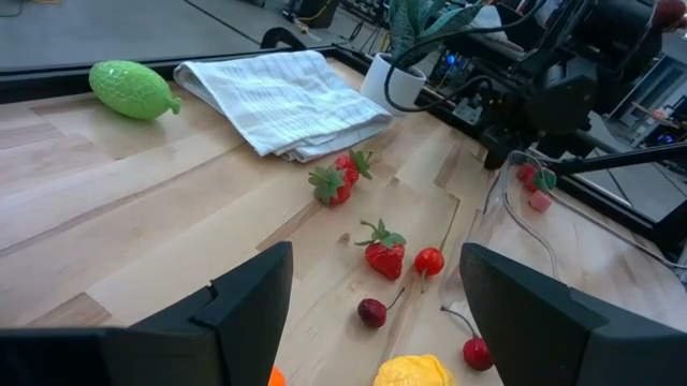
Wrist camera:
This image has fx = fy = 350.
Distance from the jaw tips to the lime-green fruit at [130, 87] along the approach axis? [millimeters]
Answer: 204 mm.
What's the gripper-frame vertical offset between the gripper's line and the lime-green fruit at [130, 87]? [millimeters]
Answer: Up by 46 mm.
Is the gripper pointing at the cloth at [298, 114] tightly enough, meaning within 30 mm? True or false?
Answer: False.
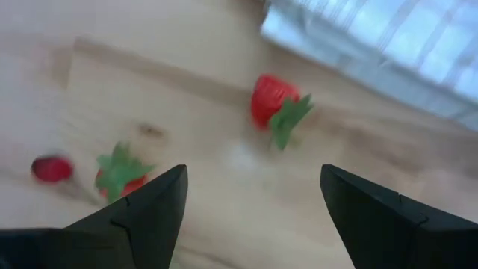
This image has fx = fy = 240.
Distance from the jaw tips to the strawberry at [52, 168] along the approach axis? [millimeters]
Answer: 55 mm.
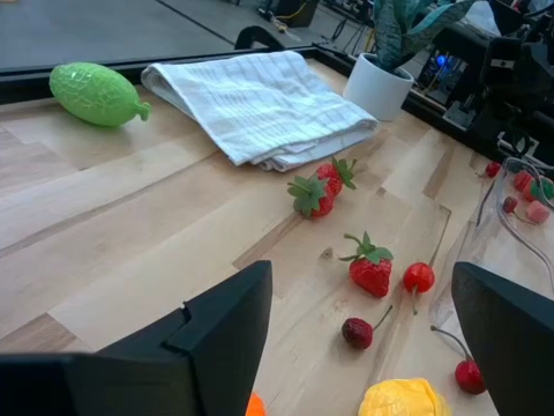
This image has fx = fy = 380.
Distance from the jaw tips to the lime-green fruit at [94, 93] along the approach axis? [millimeters]
Answer: 207 mm.
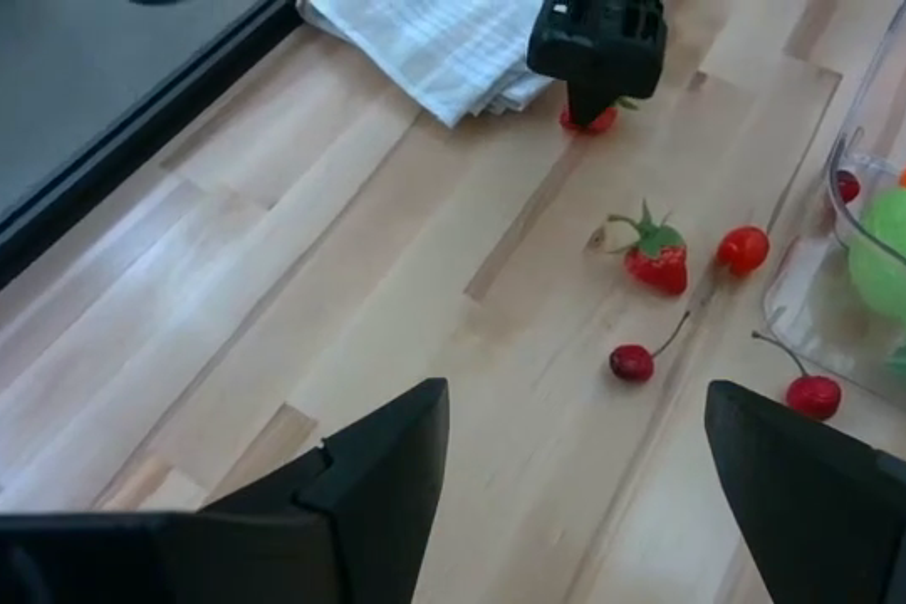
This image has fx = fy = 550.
Distance from the jaw tips to the red round fruit at [744, 250] along the approach axis? [millimeters]
Answer: 182 mm.
